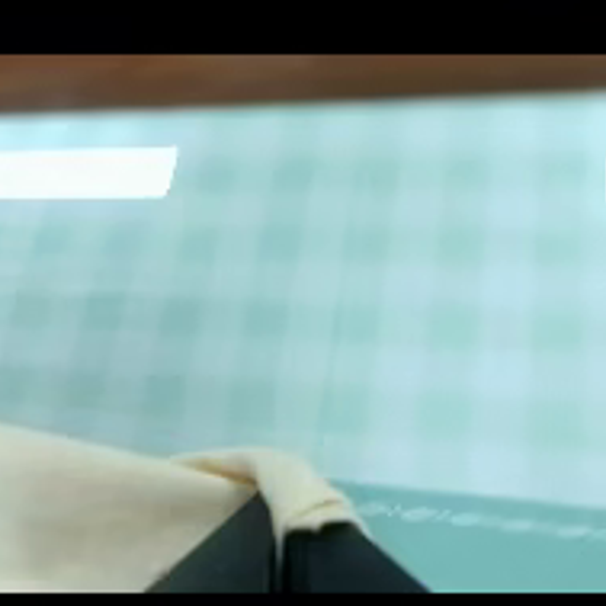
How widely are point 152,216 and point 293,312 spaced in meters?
0.18

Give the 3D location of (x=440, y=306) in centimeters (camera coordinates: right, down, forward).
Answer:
(11.3, 0.3, 60.8)

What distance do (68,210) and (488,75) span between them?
421 millimetres

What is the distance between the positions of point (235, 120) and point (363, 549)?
2.100 ft

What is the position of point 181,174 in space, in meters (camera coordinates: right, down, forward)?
(-0.119, -0.125, 0.727)

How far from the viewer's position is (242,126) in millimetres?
734

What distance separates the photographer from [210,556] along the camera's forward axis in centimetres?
14.3

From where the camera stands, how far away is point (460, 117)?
26.90 inches

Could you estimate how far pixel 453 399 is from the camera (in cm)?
56.9

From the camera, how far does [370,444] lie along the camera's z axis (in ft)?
1.86

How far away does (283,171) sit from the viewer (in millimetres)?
702

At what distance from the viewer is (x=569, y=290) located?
0.59 metres

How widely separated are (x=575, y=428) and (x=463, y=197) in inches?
8.73

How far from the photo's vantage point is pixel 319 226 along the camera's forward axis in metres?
0.67

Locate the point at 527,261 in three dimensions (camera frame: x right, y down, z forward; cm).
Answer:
(18.2, -3.3, 61.0)

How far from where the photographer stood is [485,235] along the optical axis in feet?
2.06

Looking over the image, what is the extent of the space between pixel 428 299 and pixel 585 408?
5.86 inches

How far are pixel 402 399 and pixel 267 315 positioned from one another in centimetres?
14.1

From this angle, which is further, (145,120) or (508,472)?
(145,120)

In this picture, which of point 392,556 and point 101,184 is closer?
point 392,556
